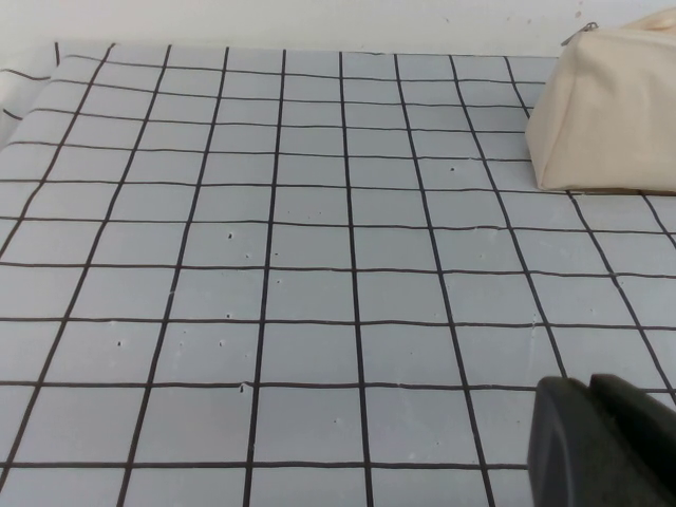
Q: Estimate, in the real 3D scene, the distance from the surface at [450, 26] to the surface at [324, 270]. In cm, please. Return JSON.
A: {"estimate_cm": 39.7}
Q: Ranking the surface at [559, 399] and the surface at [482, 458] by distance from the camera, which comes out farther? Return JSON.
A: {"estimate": "surface at [482, 458]"}
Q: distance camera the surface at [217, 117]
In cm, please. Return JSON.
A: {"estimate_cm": 60.6}
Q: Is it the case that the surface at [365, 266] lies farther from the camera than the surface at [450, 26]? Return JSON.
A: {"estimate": false}
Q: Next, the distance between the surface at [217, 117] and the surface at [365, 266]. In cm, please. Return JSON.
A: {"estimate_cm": 24.6}
